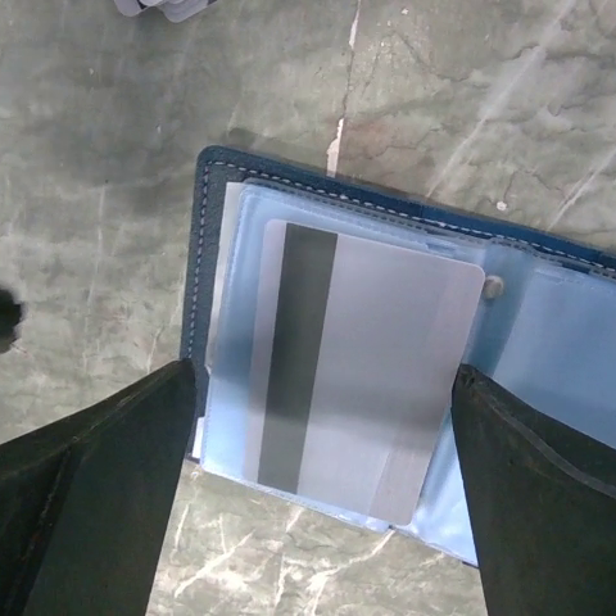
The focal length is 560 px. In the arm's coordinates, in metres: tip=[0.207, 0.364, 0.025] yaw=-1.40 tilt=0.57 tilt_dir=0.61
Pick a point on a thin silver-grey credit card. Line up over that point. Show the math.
Thin silver-grey credit card: pixel (365, 311)
Spot straight below the gripper: (320, 372)
Offset right in the picture ~ 0.012 m
Offset up in the picture ~ 0.019 m
Picture right, in the arm's axes = (cos(yaw), sin(yaw)) = (cos(-1.40), sin(-1.40)) = (0.170, -0.985)
Picture up, in the arm's axes = (-sin(yaw), cos(yaw)) = (0.985, 0.170)
Move = offset right * picture right + offset up * picture up = 0.012 * (0.170, -0.985) + 0.019 * (0.985, 0.170) = (0.021, -0.009) m
Target = tip + move = (0.207, 0.364) + (0.021, -0.009) = (0.228, 0.355) m
Length of the move = sqrt(0.021**2 + (-0.009)**2) = 0.023 m
Already lined up (within 0.02 m)? 0.023 >= 0.02, so no
